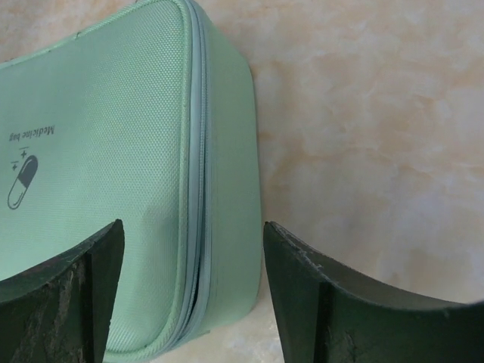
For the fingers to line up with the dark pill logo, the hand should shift one hundred fifteen millimetres to the left.
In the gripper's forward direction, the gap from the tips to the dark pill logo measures seventy-two millimetres.
